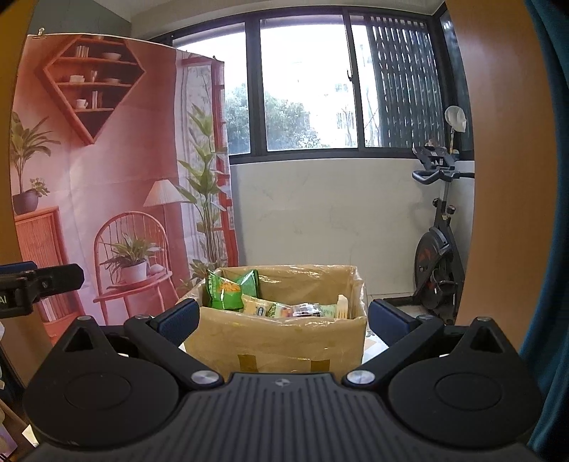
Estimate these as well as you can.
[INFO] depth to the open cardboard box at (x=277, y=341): 359 millimetres
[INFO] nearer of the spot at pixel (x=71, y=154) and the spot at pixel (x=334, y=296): The spot at pixel (x=334, y=296)
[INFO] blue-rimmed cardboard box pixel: Not in frame
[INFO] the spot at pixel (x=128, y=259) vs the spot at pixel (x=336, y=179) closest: The spot at pixel (x=128, y=259)
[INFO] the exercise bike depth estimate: 1287 millimetres
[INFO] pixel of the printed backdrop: (x=106, y=160)
